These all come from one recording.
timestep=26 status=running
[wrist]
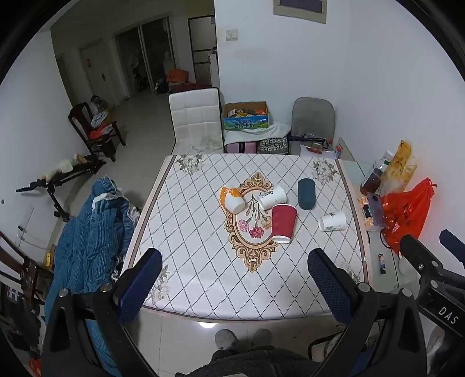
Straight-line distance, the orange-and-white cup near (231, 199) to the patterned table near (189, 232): 191mm.
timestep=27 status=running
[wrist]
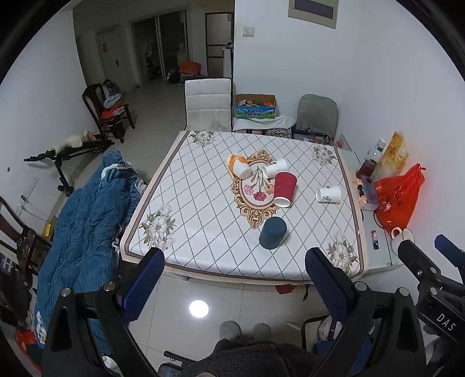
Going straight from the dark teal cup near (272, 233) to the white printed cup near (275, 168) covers 305mm.
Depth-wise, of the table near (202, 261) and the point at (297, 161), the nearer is the table near (202, 261).
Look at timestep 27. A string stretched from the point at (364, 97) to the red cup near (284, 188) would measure 1048mm.
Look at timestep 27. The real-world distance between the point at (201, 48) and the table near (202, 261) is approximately 4286mm.
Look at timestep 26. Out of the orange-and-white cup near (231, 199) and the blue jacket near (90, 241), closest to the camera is the orange-and-white cup.
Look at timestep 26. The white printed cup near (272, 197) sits 616mm from the camera.
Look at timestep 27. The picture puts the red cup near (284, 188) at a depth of 611mm.
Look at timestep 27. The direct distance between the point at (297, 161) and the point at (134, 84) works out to 5160mm.
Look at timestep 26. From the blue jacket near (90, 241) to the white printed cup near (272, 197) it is 1082mm.
